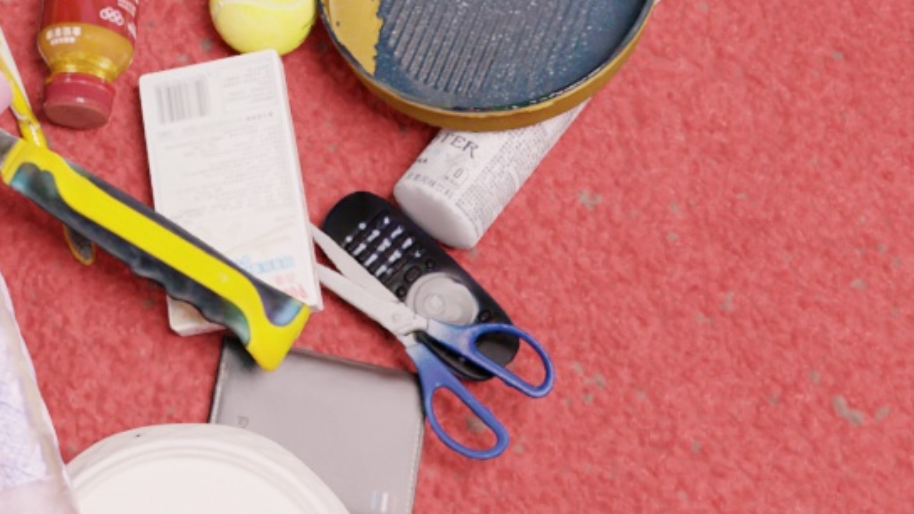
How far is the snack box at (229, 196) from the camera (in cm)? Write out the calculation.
Opposite edges: (269, 50), (312, 308)
True size across the line of sight ~ 15.2 cm
Size in the image = sqrt((312 - 269)**2 + (308 - 50)**2) = 262 px
Focal length ~ 1540 px
Depth = focal length * true size / size in the image = 1540 * 15.2 / 262 = 89.3 cm
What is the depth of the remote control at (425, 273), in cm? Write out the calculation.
Opposite edges: (349, 193), (508, 363)
True size across the line of sight ~ 13.6 cm
Size in the image = sqrt((508 - 349)**2 + (363 - 193)**2) = 233 px
Depth = focal length * true size / size in the image = 1540 * 13.6 / 233 = 89.9 cm
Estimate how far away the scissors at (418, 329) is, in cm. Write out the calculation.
Opposite edges: (315, 269), (552, 389)
True size across the line of sight ~ 15.0 cm
Size in the image = sqrt((552 - 315)**2 + (389 - 269)**2) = 266 px
Depth = focal length * true size / size in the image = 1540 * 15.0 / 266 = 86.8 cm
